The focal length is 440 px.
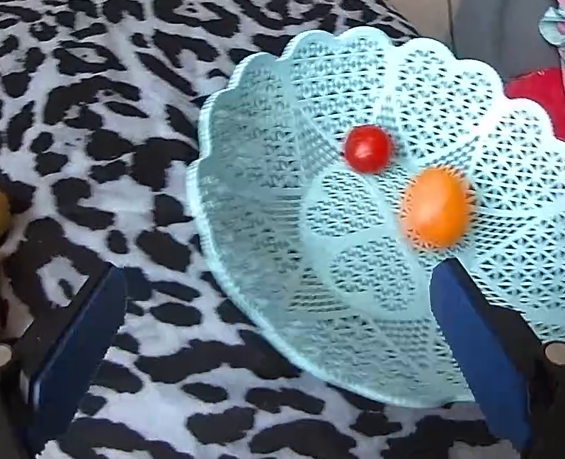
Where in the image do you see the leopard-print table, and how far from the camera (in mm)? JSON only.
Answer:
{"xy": [35, 47], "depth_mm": 267}

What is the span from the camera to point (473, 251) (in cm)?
23.9

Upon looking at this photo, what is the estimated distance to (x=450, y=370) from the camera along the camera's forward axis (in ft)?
0.572

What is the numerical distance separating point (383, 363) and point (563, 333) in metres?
0.084

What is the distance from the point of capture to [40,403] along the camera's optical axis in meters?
0.069

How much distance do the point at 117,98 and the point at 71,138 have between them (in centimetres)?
4.2

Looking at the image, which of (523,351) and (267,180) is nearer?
(523,351)

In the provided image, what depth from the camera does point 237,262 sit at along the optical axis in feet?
0.570

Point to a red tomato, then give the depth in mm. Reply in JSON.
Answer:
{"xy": [368, 150], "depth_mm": 241}

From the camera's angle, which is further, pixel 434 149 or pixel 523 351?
pixel 434 149

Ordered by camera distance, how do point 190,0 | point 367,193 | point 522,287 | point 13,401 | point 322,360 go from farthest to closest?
point 190,0
point 367,193
point 522,287
point 322,360
point 13,401

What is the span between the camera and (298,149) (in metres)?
0.248

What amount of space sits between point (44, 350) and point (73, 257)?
13.9 cm

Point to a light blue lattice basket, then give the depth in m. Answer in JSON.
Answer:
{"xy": [283, 132], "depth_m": 0.241}

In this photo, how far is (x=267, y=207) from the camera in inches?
8.85

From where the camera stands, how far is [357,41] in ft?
0.802

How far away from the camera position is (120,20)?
29.6 centimetres

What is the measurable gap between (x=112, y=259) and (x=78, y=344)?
0.127 metres

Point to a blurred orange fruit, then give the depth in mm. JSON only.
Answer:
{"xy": [435, 217], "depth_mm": 220}

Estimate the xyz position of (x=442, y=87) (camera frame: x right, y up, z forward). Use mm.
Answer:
(104, 88, 257)

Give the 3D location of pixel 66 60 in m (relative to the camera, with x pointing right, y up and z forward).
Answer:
(-0.153, 0.113, 0.262)
